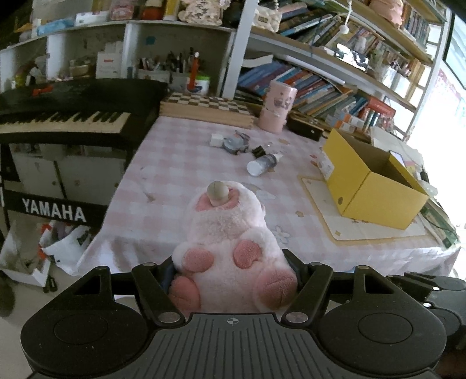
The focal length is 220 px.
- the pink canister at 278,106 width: 0.09 m
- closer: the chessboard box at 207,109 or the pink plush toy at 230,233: The pink plush toy
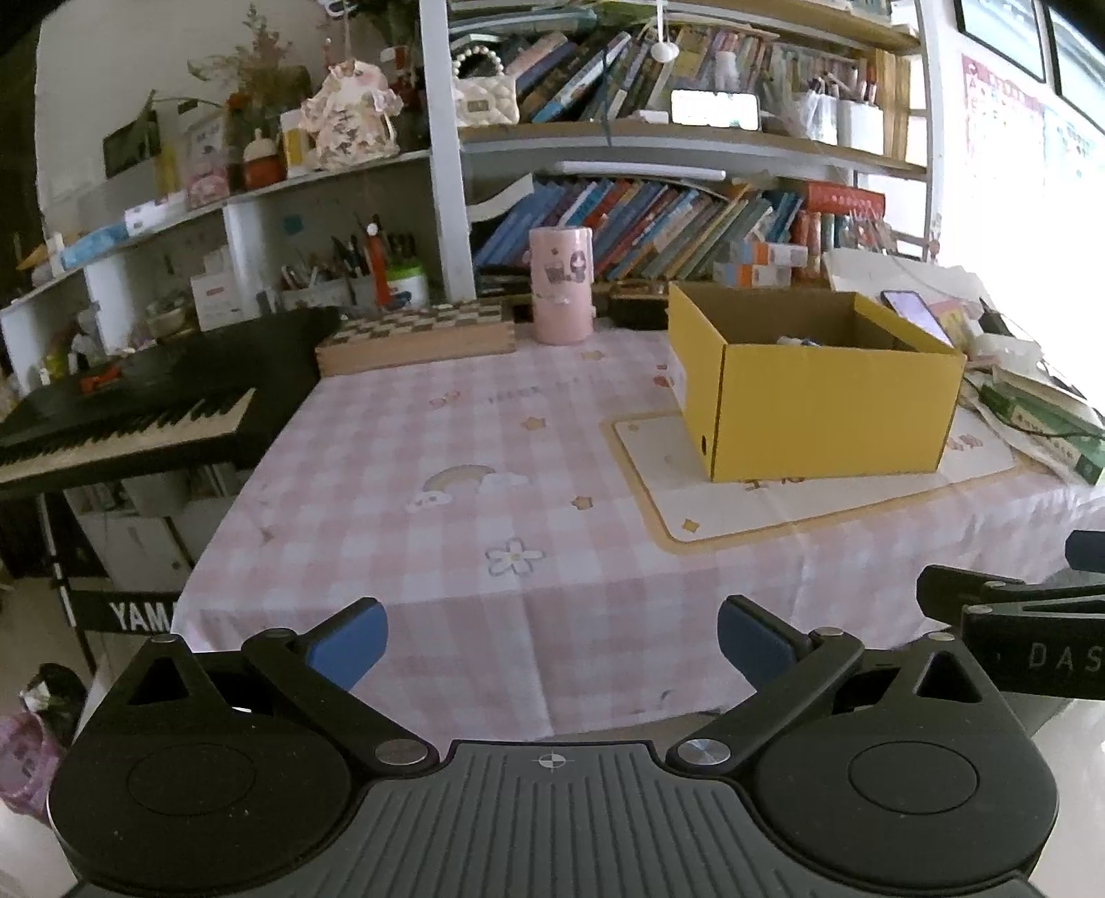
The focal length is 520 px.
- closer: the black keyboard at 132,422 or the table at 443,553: The table
